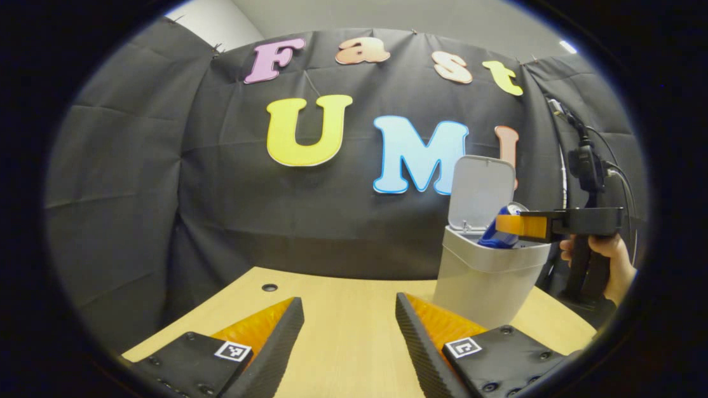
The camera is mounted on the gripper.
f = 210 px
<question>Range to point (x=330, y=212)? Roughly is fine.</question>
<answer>Point (x=330, y=212) has a depth from the camera of 26 in.</answer>
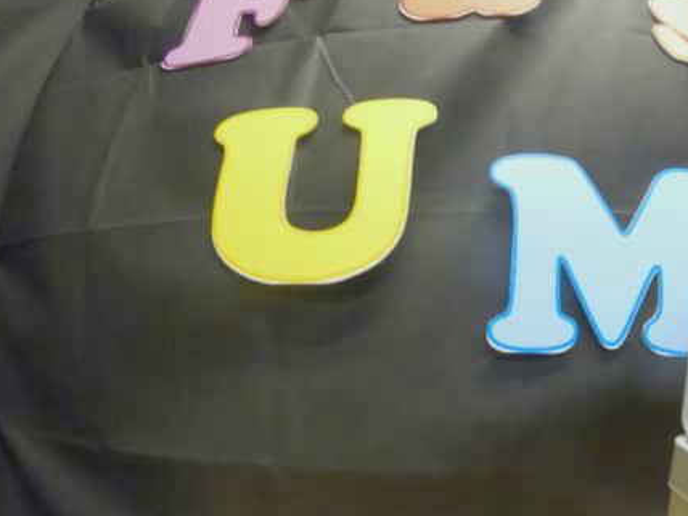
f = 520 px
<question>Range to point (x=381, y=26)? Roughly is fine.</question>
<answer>Point (x=381, y=26) has a depth from the camera of 31 in.</answer>
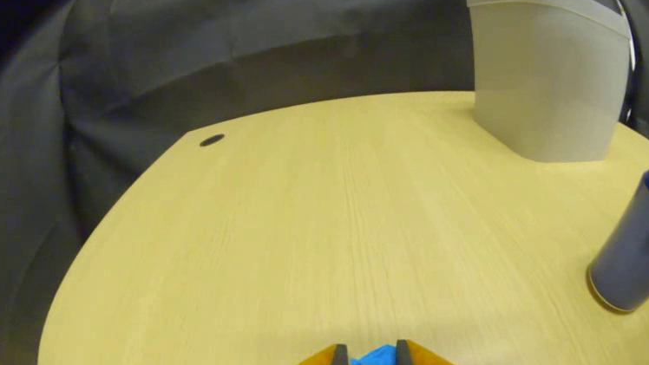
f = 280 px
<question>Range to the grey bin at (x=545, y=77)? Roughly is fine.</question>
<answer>The grey bin at (x=545, y=77) has a depth from the camera of 7 in.</answer>
